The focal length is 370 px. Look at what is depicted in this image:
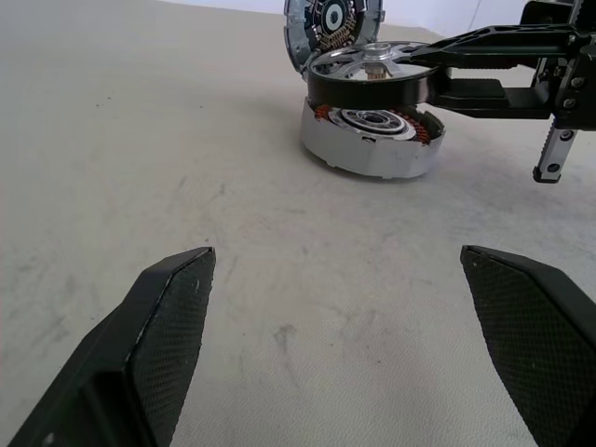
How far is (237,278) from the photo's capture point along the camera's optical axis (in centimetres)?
14.7

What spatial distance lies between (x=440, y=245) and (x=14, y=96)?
0.294 m

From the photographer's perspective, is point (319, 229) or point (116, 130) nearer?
point (319, 229)

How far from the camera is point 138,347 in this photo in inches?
2.33

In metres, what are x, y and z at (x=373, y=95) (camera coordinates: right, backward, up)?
(0.038, -0.192, 0.069)

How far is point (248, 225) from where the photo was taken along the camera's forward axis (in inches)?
6.88

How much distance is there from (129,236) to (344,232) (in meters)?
0.098

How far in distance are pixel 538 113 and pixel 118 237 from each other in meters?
0.216

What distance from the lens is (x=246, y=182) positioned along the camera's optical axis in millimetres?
205

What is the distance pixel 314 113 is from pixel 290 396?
6.76 inches

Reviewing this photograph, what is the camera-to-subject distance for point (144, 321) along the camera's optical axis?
2.49 inches

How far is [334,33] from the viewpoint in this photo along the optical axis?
0.250m

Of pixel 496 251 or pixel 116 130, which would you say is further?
pixel 116 130

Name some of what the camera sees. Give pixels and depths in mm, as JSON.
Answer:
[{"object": "motor housing", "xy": [371, 141], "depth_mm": 215}]

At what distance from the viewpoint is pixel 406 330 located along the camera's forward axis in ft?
0.455

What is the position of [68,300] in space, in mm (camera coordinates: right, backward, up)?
(-82, -127, -26)

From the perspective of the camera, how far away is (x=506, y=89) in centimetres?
19.8
